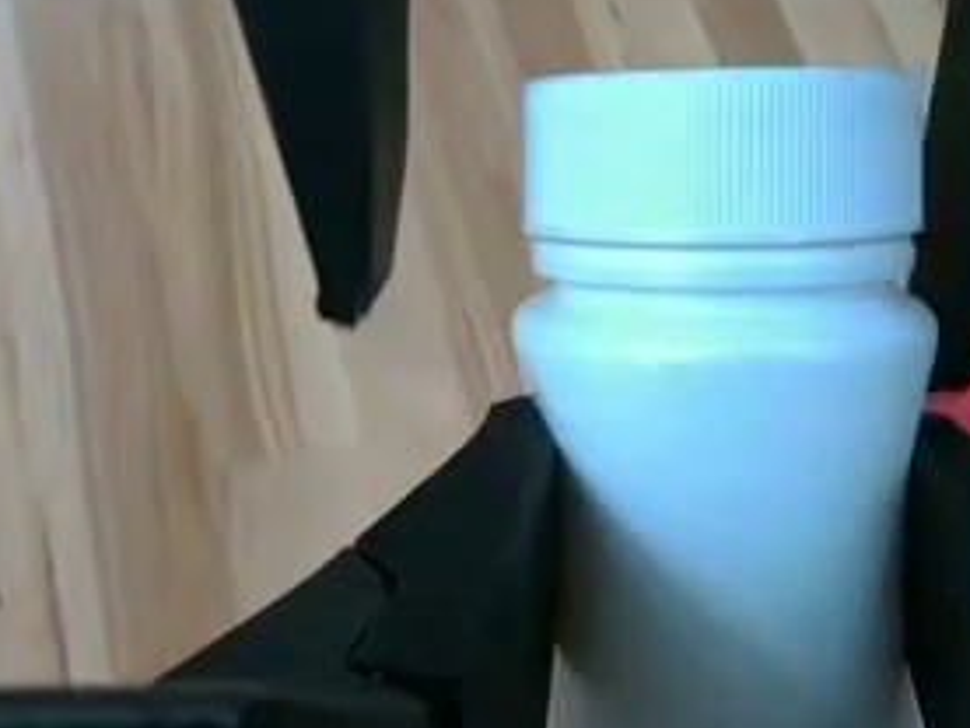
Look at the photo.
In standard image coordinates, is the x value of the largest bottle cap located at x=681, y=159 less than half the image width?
no
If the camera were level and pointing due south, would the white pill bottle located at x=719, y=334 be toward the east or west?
west
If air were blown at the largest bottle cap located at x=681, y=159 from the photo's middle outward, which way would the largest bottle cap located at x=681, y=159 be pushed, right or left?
right
